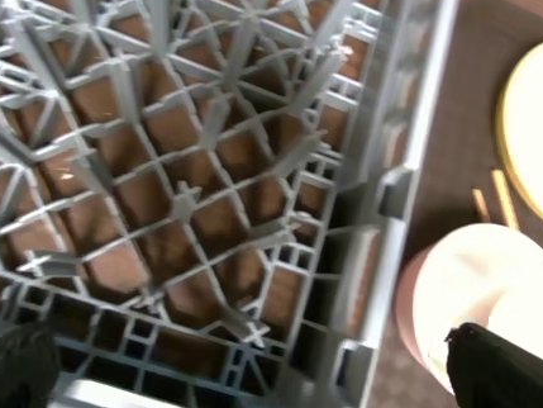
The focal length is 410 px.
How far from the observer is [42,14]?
0.906ft

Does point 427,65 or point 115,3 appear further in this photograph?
point 115,3

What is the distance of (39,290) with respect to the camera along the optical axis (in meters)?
0.25

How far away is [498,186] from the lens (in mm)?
350

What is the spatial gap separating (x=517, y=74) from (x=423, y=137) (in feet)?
0.64

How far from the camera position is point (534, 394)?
0.07 metres

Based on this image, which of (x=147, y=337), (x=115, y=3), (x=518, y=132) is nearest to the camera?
(x=147, y=337)

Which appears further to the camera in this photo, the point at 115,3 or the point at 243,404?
the point at 115,3

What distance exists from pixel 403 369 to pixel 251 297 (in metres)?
0.13

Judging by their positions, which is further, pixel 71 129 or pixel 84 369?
pixel 71 129

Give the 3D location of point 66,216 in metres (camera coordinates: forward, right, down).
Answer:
(0.270, -0.139, 0.008)

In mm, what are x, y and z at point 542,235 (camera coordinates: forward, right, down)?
(358, 228, 26)

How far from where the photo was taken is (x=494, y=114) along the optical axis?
1.200 feet

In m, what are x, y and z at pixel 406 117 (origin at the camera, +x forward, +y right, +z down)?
(0.242, 0.078, -0.050)

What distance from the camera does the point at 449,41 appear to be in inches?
14.46

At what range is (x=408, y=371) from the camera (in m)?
0.31

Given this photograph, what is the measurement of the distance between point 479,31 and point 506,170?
130 millimetres

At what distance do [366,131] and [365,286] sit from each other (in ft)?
0.38

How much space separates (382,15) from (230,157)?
0.572 ft

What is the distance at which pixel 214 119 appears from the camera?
0.23 meters

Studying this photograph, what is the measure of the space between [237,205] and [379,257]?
10.8cm

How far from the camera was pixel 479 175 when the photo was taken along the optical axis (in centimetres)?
35.1

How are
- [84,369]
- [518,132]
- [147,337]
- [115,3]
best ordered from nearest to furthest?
[84,369]
[147,337]
[115,3]
[518,132]
